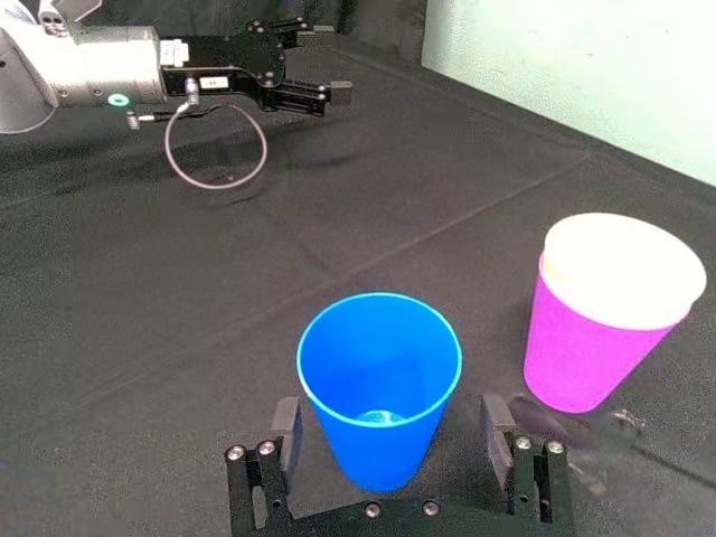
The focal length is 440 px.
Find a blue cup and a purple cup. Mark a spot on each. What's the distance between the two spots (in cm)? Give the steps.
Blue cup: pixel (380, 375), depth: about 22.4 cm
Purple cup: pixel (582, 352), depth: about 19.7 cm
Difference across the image: about 9.1 cm
Depth difference = 22.4 - 19.7 = 2.7 cm
Straight-line distance = sqrt(difference across the image^2 + depth difference^2) = sqrt(9.1^2 + 2.7^2) = 9.5 cm
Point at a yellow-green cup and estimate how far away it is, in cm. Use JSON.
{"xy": [623, 270], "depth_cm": 18.7}
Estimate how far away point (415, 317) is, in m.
0.19
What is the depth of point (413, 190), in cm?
40.7
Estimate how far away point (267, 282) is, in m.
0.32
